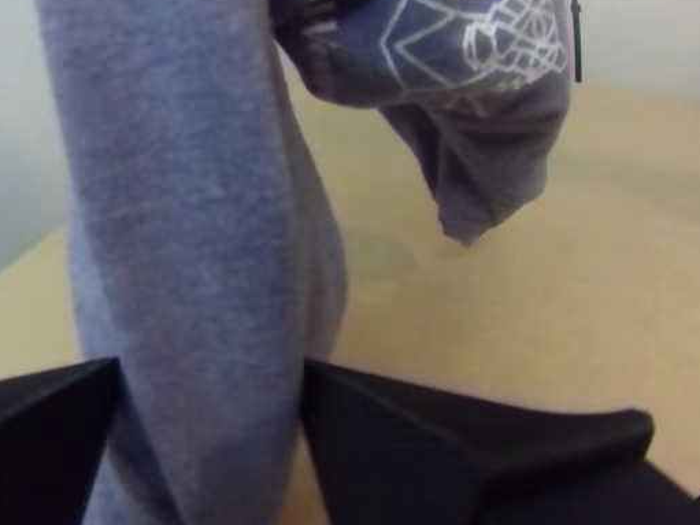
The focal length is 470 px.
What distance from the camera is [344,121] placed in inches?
19.12

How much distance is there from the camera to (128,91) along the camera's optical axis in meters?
0.066

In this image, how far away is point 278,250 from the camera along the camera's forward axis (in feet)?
0.285

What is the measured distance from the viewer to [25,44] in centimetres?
40.2

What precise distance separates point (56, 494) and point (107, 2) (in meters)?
0.083

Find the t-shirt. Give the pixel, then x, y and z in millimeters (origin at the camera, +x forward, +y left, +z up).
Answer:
[182,185], at (75, 28, 13)

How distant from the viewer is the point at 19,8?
383 millimetres

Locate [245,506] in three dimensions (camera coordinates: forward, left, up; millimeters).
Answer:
(108, 23, -63)

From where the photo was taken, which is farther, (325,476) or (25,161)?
(25,161)

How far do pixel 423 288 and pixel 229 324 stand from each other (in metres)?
0.188

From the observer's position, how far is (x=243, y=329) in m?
0.089

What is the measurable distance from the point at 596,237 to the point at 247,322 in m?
0.267

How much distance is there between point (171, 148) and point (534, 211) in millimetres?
287

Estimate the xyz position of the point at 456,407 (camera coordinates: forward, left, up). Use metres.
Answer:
(0.069, -0.017, -0.021)

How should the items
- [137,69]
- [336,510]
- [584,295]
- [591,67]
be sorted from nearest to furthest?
[137,69], [336,510], [584,295], [591,67]

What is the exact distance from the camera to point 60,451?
0.062 metres

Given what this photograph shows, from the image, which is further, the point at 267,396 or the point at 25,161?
the point at 25,161

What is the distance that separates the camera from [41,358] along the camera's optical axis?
241mm
